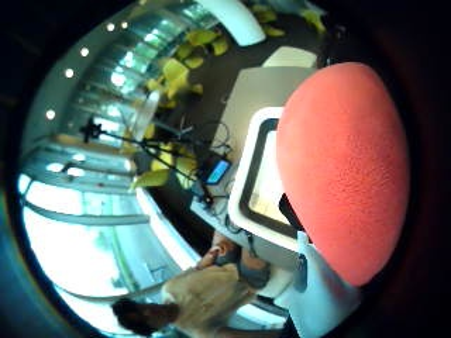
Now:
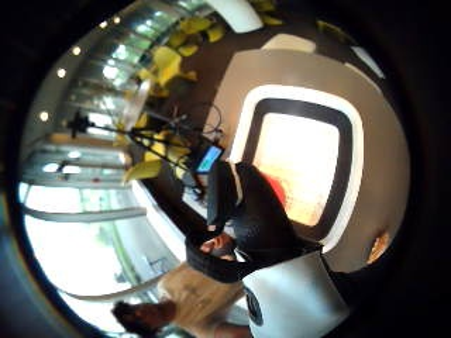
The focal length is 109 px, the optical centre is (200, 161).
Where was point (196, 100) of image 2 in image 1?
[202, 113]
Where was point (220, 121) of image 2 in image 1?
[228, 137]
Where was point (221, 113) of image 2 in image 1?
[229, 129]
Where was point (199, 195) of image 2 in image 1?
[207, 203]
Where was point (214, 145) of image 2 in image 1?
[223, 159]
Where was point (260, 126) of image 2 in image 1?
[263, 143]
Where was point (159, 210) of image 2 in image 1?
[164, 218]
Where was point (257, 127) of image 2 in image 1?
[261, 145]
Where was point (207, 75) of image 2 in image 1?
[213, 88]
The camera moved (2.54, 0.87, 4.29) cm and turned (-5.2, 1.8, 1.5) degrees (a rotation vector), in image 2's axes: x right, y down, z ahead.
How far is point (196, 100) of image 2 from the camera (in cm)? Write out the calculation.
Match in image 1: (202, 113)
Lens distortion: too large to triangulate
Depth ≈ 156.7 cm
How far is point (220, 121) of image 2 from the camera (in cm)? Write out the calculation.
Match in image 1: (228, 137)
Lens distortion: small
With the camera's turn undone = (228, 137) rotated by (5.2, -1.8, -1.5) degrees = (224, 126)
Shift in y = 126 − 121 = 5 px, too small to triangulate
Depth ≈ 45.7 cm
